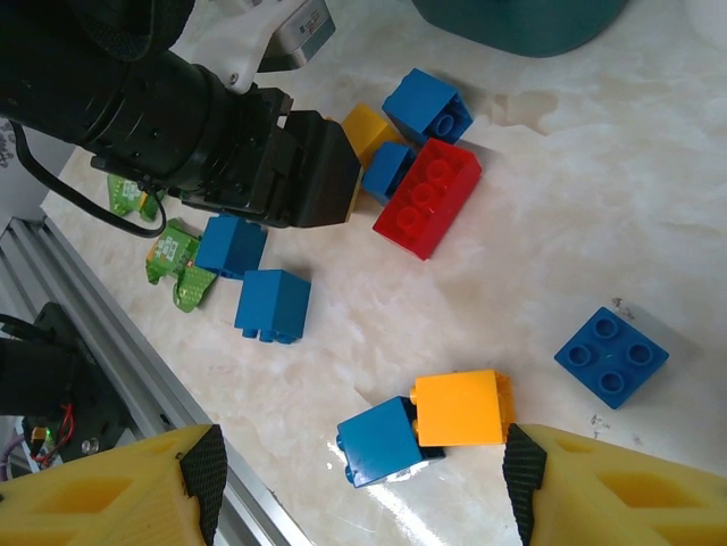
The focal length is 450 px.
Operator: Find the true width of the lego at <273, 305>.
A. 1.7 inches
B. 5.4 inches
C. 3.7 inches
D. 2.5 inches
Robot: A
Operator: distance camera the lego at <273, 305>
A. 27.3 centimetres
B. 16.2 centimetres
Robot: A
